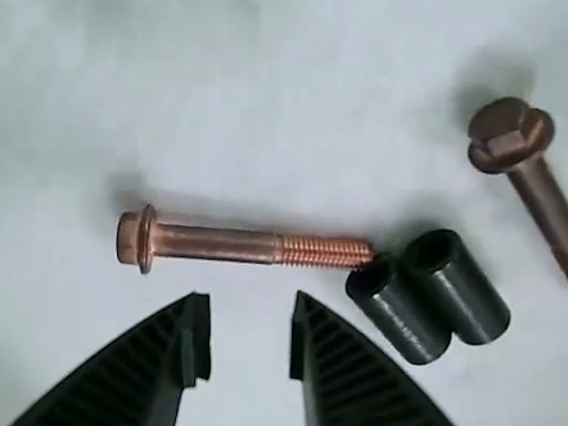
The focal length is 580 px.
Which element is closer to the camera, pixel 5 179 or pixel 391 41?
pixel 391 41

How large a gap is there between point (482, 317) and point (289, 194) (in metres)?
0.07

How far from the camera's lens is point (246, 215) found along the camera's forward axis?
174mm

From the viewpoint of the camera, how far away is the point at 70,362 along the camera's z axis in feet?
0.69

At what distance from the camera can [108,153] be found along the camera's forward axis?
165 mm

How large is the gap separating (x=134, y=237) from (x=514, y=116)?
105mm

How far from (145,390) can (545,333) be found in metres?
0.14

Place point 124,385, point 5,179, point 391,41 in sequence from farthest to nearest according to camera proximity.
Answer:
1. point 5,179
2. point 391,41
3. point 124,385

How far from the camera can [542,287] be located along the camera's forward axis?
0.18 metres

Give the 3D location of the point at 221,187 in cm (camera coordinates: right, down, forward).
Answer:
(-1.8, -0.8, 16.9)

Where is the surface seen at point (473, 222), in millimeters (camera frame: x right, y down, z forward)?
(54, 3, 172)

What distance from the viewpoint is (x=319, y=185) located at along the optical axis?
168mm

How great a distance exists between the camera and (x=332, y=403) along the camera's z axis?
0.10 meters

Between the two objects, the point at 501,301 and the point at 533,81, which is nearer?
the point at 533,81

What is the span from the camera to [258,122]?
158 mm

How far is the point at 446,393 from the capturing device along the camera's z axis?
20.9cm

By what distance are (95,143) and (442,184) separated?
99 millimetres

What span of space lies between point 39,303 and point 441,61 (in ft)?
0.49

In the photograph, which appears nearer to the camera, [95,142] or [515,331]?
[95,142]

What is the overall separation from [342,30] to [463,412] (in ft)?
0.47

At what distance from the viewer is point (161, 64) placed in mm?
151

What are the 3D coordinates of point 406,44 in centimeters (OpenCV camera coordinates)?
(3.0, -4.1, 14.6)

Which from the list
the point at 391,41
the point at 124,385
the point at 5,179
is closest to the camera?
the point at 124,385
